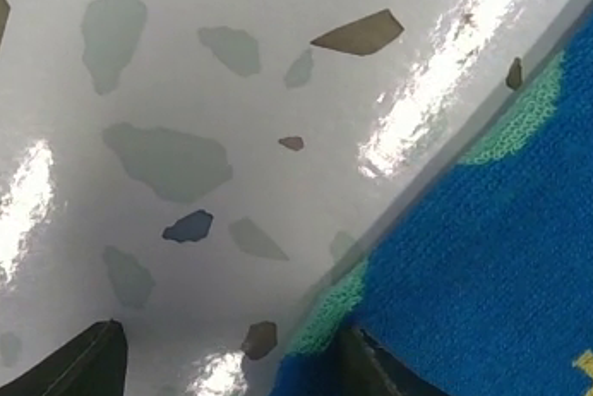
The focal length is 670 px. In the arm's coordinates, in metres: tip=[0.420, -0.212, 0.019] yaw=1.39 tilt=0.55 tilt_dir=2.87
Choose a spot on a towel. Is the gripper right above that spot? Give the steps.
Towel: pixel (592, 283)
Where the gripper would land: (229, 324)
Offset right in the image ≈ 0.085 m
Offset up in the image ≈ 0.009 m
Image right, in the arm's axes = (cos(yaw), sin(yaw)) = (cos(1.39), sin(1.39)) = (0.180, 0.984)
Image up, in the arm's axes = (-sin(yaw), cos(yaw)) = (-0.984, 0.180)
Move = offset right × image right + offset up × image up = 0.085 × (0.180, 0.984) + 0.009 × (-0.984, 0.180) = (0.006, 0.085) m
New position = tip + move = (0.420, -0.212) + (0.006, 0.085) = (0.426, -0.127) m
Distance to move = √(0.006² + 0.085²) = 0.085 m
Lined up (within 0.02 m)? 0.085 ≥ 0.02, so no
